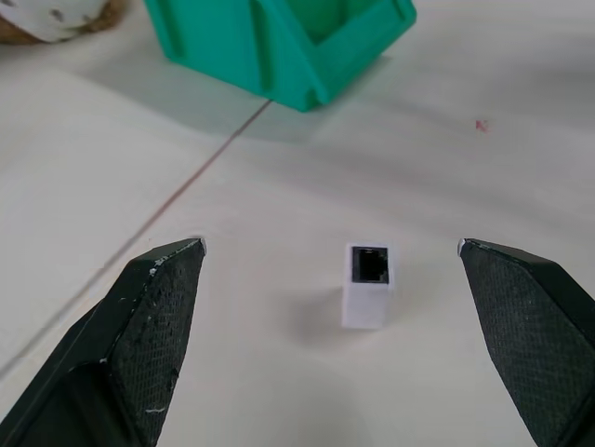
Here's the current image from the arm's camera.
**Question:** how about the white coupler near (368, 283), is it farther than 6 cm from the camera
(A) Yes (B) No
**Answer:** (A) Yes

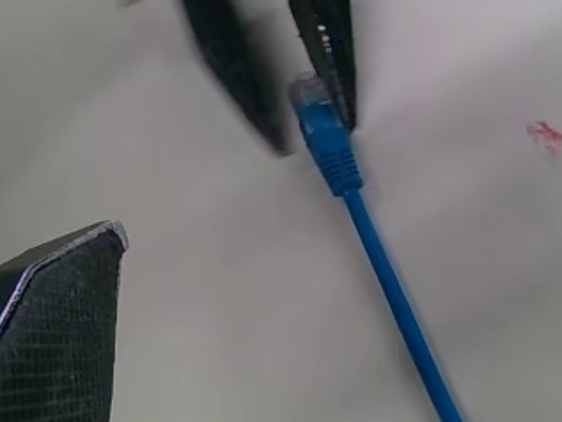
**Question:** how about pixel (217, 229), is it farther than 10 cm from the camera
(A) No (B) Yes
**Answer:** (B) Yes

